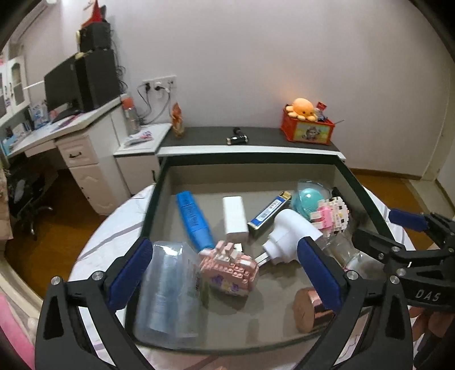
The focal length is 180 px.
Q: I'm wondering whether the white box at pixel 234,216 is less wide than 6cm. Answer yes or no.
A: yes
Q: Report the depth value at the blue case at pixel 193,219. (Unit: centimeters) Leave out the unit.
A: 21.0
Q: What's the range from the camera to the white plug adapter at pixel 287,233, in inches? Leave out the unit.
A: 6.4
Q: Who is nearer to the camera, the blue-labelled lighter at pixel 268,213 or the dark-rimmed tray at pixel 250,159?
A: blue-labelled lighter
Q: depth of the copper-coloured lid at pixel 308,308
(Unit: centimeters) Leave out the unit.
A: 10.8
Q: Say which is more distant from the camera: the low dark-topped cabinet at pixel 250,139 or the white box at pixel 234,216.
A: low dark-topped cabinet
